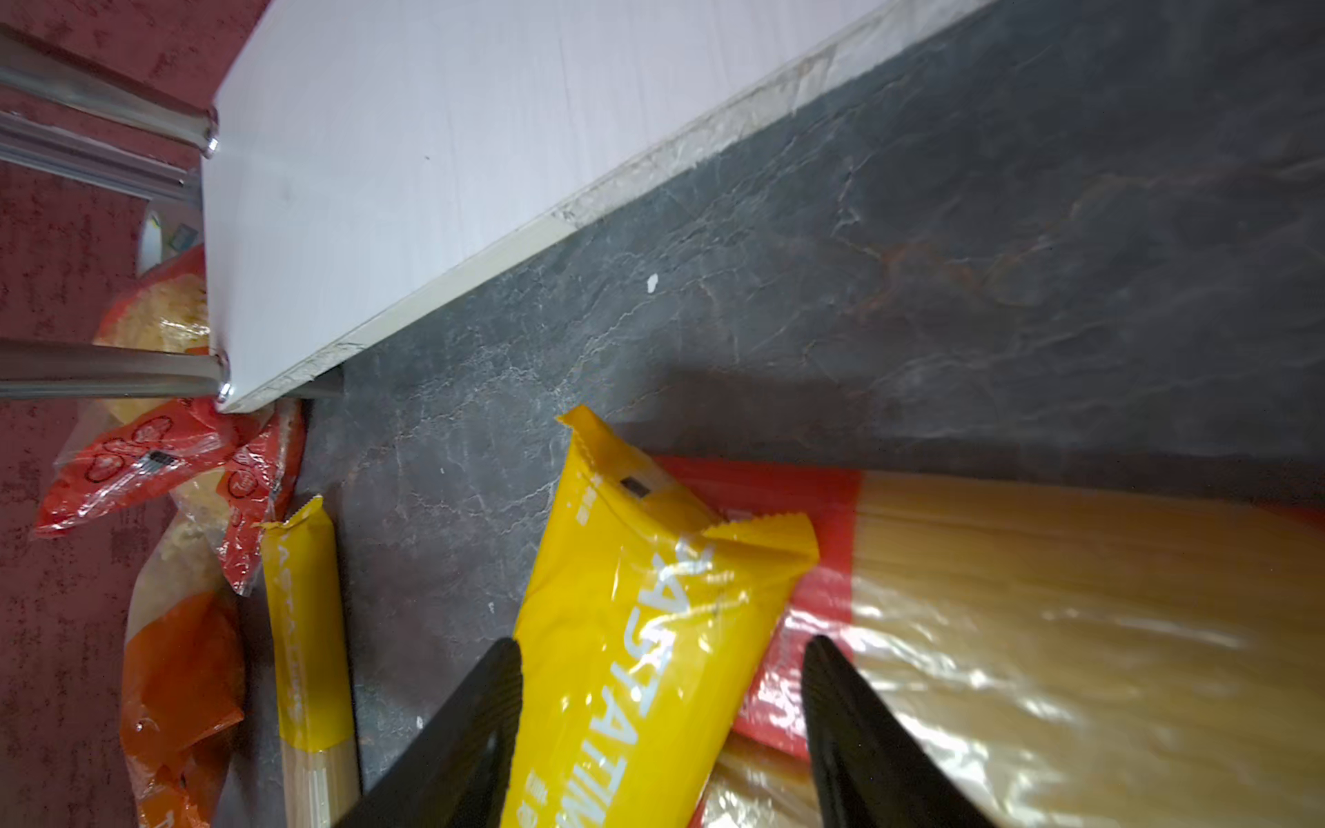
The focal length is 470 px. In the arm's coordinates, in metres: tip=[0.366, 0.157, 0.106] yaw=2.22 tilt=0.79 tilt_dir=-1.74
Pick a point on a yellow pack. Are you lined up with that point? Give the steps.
Yellow pack: pixel (660, 588)
Where the gripper would land if lowered vertically: (727, 613)
Offset right in the picture ~ -0.018 m
Offset up in the picture ~ 0.004 m
Picture right, in the arm's axes = (cos(yaw), sin(yaw)) = (cos(2.22), sin(2.22)) = (-0.605, 0.797)
Picture up, in the arm's axes = (-sin(yaw), cos(yaw)) = (-0.797, -0.605)
Move = offset right * picture right + offset up * picture up = -0.018 * (-0.605, 0.797) + 0.004 * (-0.797, -0.605) = (0.008, -0.017) m
Goal = tip + move = (0.366, 0.157) + (0.008, -0.017) = (0.374, 0.140) m
Distance to move = sqrt(0.008**2 + (-0.017)**2) = 0.019 m
Lined up (within 0.02 m)? 0.019 < 0.02, so yes
